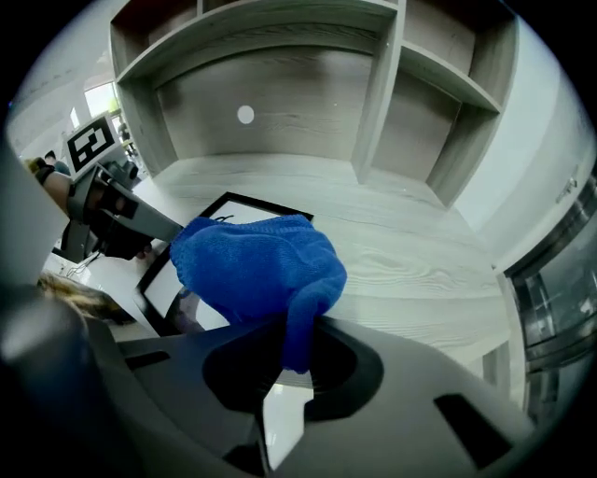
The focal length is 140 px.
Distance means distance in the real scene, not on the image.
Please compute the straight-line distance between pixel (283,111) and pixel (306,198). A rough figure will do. 263mm
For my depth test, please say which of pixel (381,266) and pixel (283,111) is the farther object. pixel (283,111)
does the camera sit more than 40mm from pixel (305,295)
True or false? true
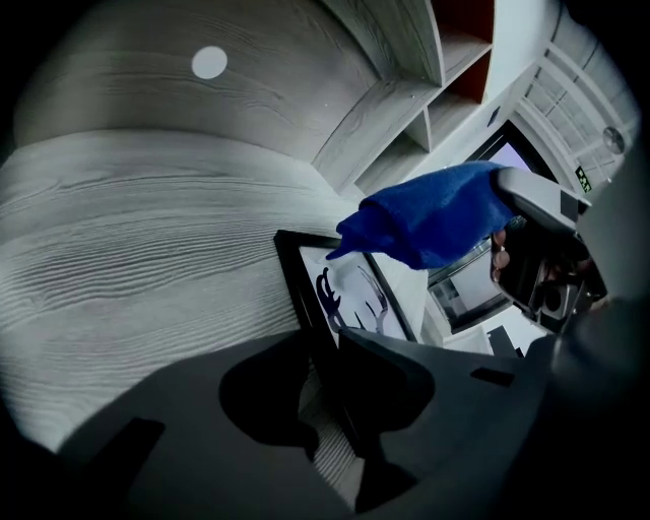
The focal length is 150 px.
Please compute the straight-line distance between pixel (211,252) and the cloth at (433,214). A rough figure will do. 149mm
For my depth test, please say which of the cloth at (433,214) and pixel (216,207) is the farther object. pixel (216,207)
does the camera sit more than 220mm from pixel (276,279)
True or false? false
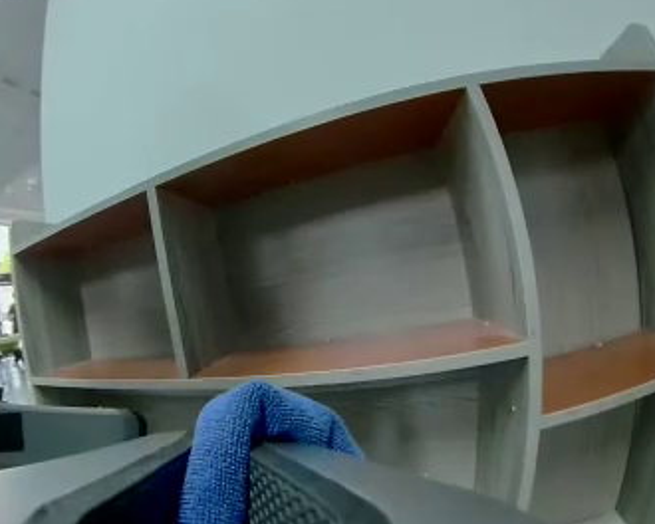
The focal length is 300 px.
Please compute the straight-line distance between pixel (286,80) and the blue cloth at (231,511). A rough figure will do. 466mm
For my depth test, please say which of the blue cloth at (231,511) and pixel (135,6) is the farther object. pixel (135,6)
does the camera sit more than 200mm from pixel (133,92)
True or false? true
